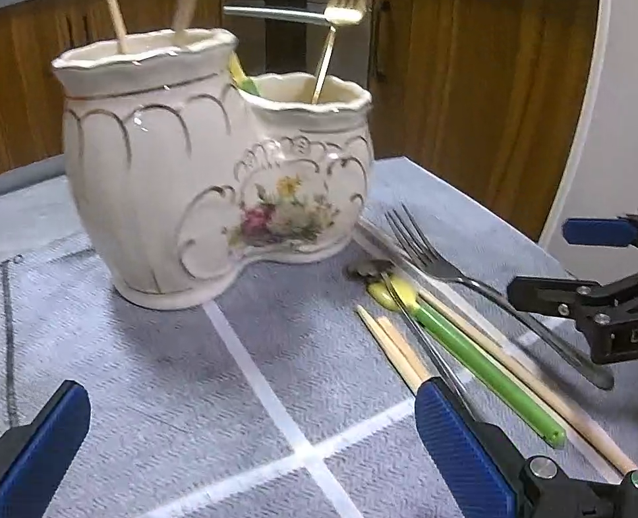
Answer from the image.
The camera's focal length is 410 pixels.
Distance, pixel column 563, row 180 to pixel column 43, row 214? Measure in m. 1.438 metres
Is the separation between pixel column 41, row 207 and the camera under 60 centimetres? no
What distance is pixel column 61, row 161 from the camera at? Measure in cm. 134.5 centimetres
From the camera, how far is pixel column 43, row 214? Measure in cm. 115.8 centimetres
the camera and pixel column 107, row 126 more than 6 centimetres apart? yes
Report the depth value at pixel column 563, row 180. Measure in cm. 35.8 centimetres
